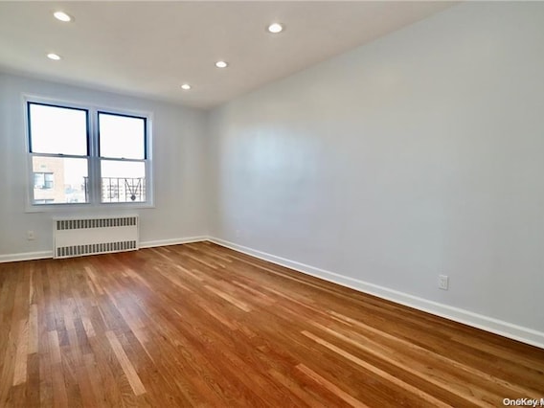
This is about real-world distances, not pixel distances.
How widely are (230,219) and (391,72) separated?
353cm

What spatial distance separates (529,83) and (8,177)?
6.00 metres

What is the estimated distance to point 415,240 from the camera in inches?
110

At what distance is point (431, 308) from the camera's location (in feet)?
8.83

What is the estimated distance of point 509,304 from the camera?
7.54 feet

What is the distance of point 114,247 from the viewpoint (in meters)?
4.84

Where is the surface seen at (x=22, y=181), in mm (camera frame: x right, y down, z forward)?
(-3716, -336, 4080)

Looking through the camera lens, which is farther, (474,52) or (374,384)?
(474,52)

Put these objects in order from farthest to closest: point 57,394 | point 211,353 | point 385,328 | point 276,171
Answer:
point 276,171, point 385,328, point 211,353, point 57,394

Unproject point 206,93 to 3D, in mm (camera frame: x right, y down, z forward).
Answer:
(-1112, -1860, 4750)

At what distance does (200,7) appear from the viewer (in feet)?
7.91

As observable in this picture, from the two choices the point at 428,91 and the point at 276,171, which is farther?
the point at 276,171

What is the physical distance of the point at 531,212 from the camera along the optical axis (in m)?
2.19

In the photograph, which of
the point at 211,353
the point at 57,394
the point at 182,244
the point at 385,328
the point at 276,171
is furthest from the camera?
the point at 182,244

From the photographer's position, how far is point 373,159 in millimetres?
3091

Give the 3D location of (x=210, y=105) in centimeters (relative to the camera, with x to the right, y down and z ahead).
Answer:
(-122, -193, 554)

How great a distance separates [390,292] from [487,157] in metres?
1.51

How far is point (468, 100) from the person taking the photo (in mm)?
2432

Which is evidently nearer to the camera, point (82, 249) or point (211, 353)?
point (211, 353)

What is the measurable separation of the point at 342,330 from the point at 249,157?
3199 millimetres

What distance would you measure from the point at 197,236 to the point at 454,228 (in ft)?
15.2

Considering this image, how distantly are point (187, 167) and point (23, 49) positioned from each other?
3.03 metres

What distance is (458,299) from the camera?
2.55 metres
